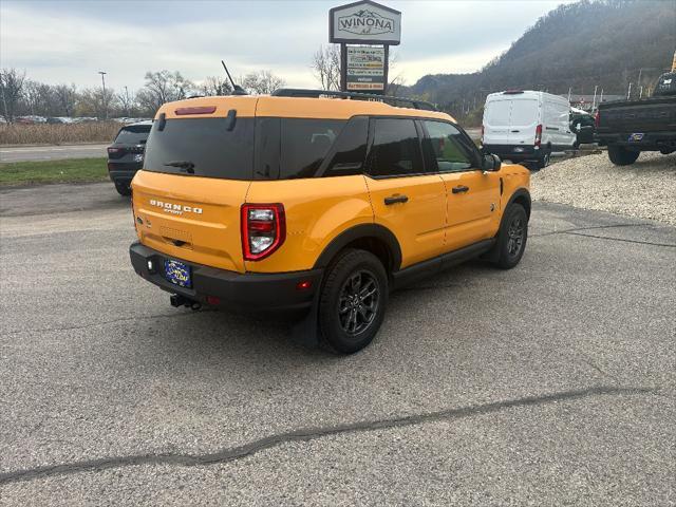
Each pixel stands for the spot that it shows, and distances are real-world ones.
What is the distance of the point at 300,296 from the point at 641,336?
2.78 meters

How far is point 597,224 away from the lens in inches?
319

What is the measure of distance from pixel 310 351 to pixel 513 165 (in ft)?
11.2

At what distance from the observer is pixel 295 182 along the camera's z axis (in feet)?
10.3

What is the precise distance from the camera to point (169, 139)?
11.8 ft

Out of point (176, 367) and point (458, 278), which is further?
point (458, 278)

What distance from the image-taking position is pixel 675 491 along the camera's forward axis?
229cm

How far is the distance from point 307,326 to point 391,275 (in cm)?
92

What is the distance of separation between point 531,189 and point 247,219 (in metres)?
10.2

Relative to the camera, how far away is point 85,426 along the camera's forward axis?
2.77 meters

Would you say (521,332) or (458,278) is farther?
(458,278)

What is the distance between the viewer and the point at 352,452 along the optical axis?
101 inches

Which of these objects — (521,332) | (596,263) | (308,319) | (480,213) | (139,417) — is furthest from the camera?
(596,263)

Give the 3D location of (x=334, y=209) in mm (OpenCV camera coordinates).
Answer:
(-25, -292, 3297)

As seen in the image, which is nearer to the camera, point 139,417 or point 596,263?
point 139,417

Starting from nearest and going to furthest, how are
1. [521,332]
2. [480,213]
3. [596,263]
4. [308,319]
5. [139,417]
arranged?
1. [139,417]
2. [308,319]
3. [521,332]
4. [480,213]
5. [596,263]

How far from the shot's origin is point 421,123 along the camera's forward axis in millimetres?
4242

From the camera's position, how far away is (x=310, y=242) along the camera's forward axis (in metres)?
3.18

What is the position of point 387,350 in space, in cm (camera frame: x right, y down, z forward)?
(37, 73, 374)

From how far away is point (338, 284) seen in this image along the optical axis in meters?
3.40

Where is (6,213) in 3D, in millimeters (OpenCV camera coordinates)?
(-6268, -750, 9359)

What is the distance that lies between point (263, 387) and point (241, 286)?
0.69 meters

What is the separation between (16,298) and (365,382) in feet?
12.0
